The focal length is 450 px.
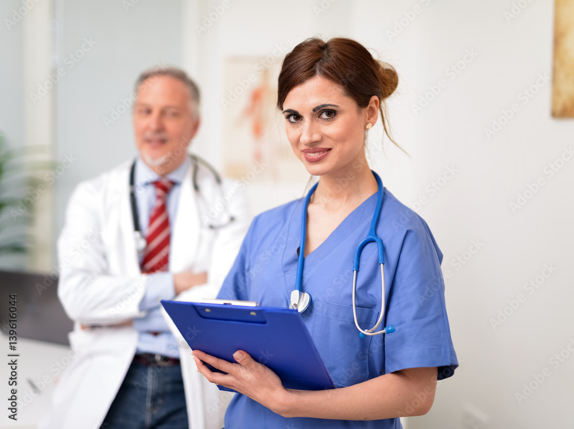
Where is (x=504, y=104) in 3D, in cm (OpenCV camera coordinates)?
(71, -36, 148)

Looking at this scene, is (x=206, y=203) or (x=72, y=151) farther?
(x=72, y=151)

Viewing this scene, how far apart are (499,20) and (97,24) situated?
2659 mm

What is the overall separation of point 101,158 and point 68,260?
172 cm

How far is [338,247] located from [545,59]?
866 millimetres

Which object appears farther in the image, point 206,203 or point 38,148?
point 38,148

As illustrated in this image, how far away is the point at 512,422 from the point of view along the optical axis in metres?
1.48

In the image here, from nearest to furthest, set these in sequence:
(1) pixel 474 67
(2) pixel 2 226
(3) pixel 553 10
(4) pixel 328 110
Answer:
(4) pixel 328 110, (3) pixel 553 10, (1) pixel 474 67, (2) pixel 2 226

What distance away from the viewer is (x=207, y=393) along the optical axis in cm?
154

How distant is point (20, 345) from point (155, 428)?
1.01 metres

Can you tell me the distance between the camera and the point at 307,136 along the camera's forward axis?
1001 millimetres

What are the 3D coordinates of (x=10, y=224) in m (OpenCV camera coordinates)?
(-1.75, 0.06, 2.88)

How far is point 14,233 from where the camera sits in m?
2.92

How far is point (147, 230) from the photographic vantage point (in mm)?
1728

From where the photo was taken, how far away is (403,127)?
76.7 inches

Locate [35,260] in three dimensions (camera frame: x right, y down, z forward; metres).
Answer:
(-1.68, 0.31, 3.03)

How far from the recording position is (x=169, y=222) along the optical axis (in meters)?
1.76

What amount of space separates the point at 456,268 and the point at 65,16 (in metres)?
2.90

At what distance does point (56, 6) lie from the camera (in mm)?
2977

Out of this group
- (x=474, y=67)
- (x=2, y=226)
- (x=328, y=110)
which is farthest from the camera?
(x=2, y=226)

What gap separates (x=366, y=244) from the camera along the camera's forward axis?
1.00 metres

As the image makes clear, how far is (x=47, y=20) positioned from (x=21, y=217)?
128cm

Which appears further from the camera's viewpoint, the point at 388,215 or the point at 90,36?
the point at 90,36
